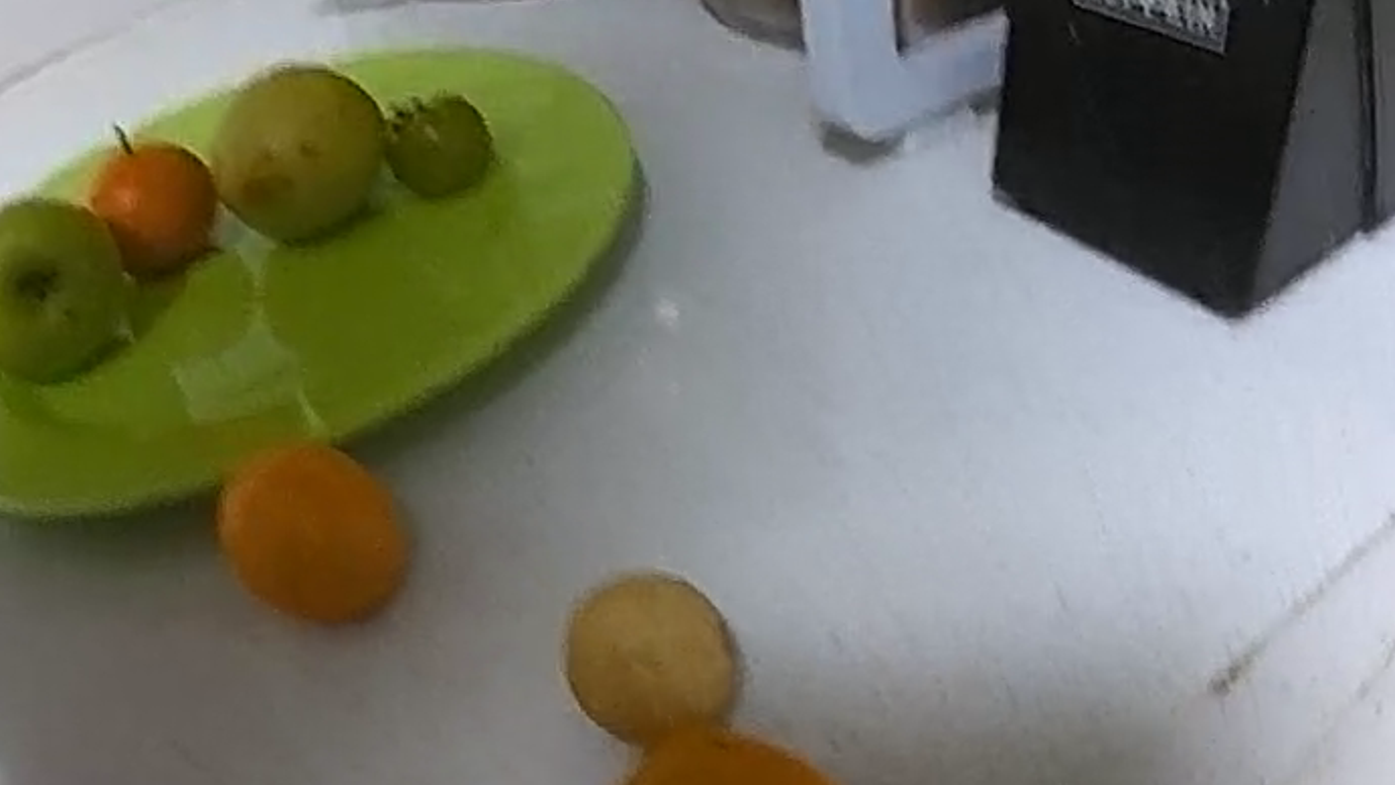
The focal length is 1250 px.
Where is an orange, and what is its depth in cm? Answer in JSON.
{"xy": [310, 529], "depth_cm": 22.6}
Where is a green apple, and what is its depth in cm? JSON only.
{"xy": [39, 292], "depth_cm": 29.1}
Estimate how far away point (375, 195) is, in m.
0.352
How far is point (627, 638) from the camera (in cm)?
19.9
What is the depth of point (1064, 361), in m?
0.263
